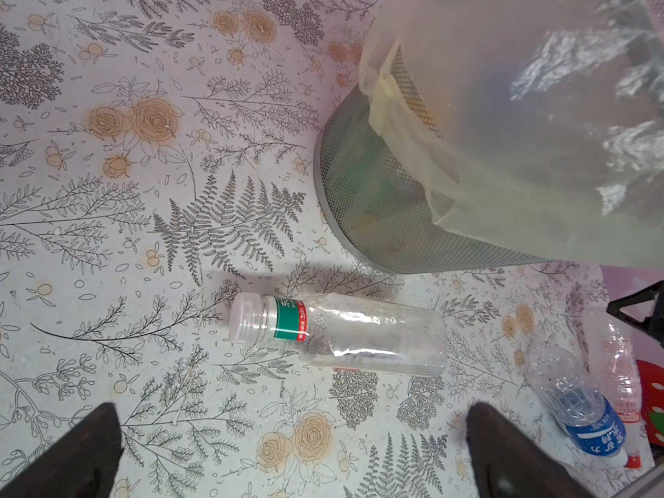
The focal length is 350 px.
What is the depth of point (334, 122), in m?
0.37
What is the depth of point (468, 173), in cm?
18.4
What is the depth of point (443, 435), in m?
0.38
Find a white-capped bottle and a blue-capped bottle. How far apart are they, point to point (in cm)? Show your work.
White-capped bottle: pixel (348, 332), depth ≈ 29.5 cm
Blue-capped bottle: pixel (559, 378), depth ≈ 44.2 cm
Gap in the image plane ≈ 30.2 cm
Depth gap = 44.2 - 29.5 = 14.7 cm
Distance = √(gap in the image plane² + depth gap²) = √(30.2² + 14.7²) = 33.6 cm
